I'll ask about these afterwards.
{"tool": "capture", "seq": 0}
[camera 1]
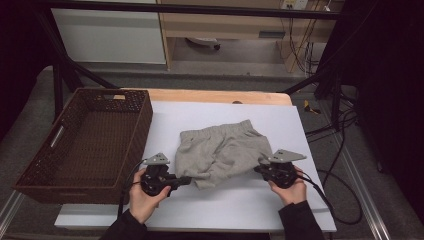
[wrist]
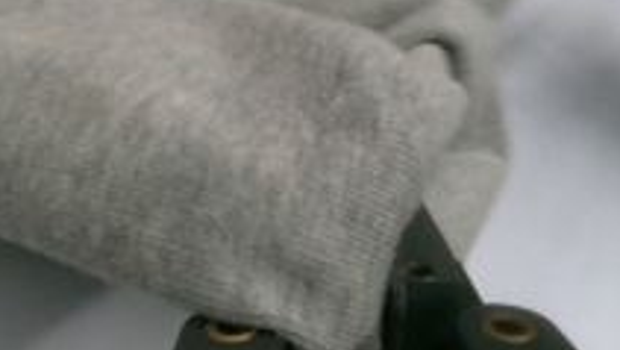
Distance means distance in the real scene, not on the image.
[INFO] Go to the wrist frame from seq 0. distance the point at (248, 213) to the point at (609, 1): 16.3 in
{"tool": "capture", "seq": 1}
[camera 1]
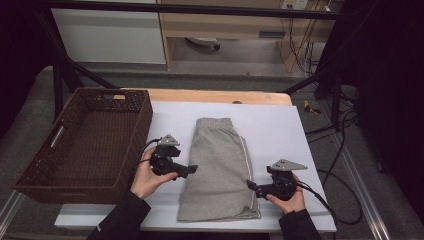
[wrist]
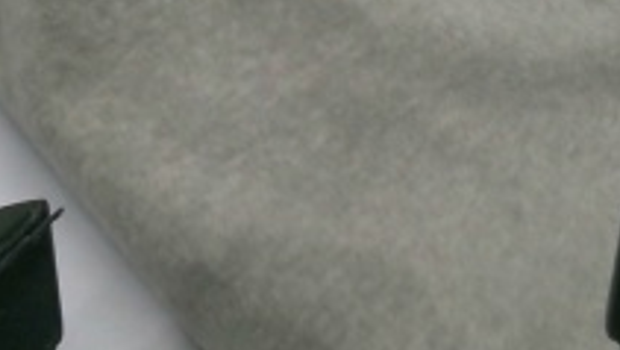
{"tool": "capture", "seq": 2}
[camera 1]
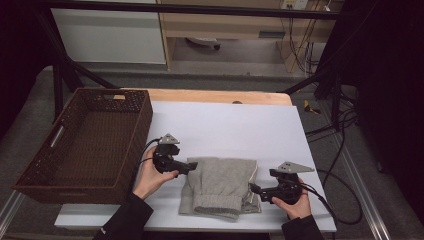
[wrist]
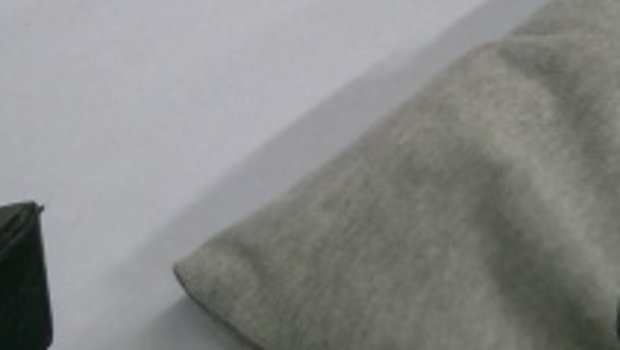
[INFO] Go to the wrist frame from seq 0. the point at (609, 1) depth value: 16.7 in
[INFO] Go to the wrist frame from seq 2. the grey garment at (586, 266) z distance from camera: 5.5 in
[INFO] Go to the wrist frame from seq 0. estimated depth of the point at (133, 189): 3.2 in
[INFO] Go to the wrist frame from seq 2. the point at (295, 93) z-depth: 7.4 in
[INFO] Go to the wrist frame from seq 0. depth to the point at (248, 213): 3.2 in
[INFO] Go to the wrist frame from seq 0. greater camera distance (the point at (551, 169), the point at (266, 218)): the point at (551, 169)
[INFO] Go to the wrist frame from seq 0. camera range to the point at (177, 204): 3.2 in
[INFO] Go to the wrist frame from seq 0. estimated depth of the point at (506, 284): 9.3 in
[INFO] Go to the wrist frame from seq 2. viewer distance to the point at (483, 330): 5.3 in
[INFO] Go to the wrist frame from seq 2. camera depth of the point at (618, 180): 6.0 in
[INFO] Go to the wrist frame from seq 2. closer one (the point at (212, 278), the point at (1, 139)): the point at (212, 278)
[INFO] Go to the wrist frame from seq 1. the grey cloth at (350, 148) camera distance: 7.0 in
